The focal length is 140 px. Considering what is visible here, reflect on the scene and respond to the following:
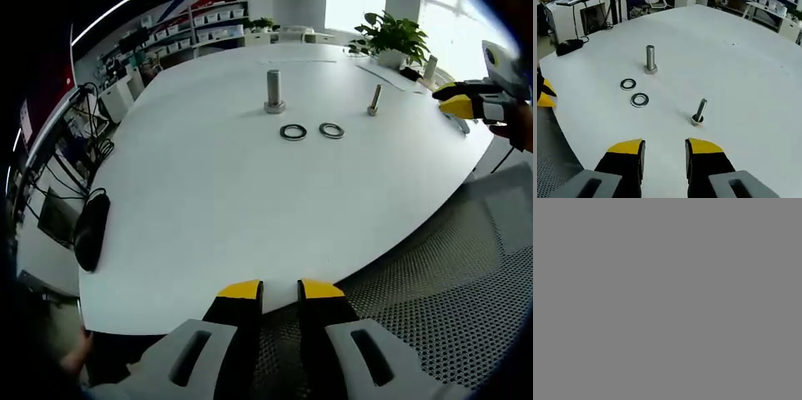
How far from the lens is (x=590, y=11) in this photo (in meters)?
1.79

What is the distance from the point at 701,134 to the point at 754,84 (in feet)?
0.71

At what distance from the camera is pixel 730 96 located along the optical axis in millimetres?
298

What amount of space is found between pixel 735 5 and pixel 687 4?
2.37 metres

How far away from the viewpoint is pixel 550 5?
5.187ft

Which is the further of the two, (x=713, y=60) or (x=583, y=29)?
(x=583, y=29)

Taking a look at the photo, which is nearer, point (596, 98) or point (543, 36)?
point (596, 98)

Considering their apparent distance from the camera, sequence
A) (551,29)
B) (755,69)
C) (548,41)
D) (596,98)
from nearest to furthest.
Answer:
1. (596,98)
2. (755,69)
3. (551,29)
4. (548,41)

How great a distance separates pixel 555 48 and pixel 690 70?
2.80 metres

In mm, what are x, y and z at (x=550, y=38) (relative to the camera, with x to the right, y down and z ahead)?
(-2762, -1292, 2202)

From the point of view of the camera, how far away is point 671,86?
1.017ft

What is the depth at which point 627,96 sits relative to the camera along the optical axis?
283 mm

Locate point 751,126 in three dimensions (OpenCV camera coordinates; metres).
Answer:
(0.163, 0.061, 0.247)

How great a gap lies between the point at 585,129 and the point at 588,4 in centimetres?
225.6

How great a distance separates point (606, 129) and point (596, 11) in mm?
2576

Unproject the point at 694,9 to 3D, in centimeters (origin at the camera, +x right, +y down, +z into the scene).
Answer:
(18.1, -59.8, 81.8)

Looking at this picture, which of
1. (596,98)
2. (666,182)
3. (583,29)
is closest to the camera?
(666,182)

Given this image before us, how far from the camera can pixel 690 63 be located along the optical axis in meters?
0.37

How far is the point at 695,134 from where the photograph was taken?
237mm

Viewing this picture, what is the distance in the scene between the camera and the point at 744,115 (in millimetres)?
267

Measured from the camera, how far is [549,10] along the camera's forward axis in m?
1.31

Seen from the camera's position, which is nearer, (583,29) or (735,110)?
(735,110)

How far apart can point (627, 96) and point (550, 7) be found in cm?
265.0
